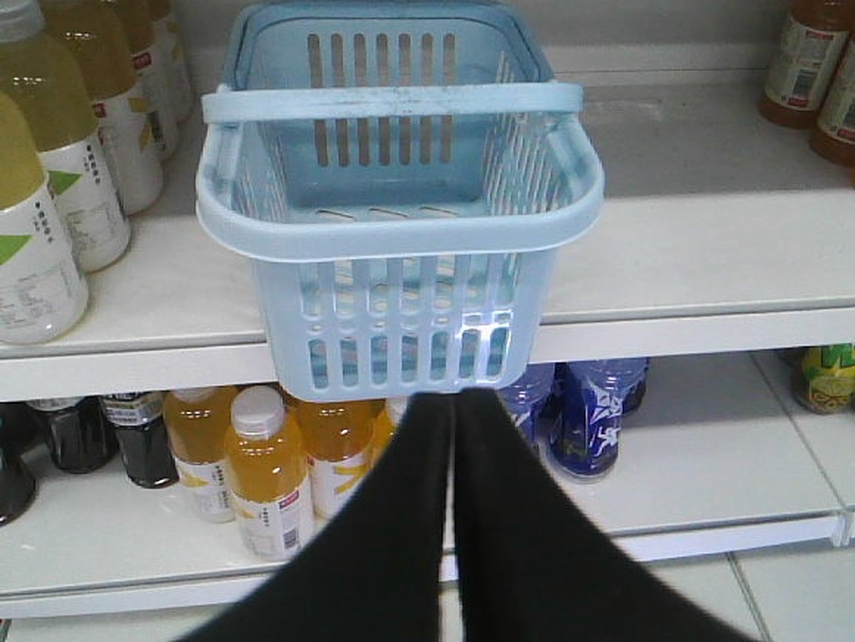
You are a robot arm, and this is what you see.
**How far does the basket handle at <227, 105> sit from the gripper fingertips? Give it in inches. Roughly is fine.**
Close to 9 inches.

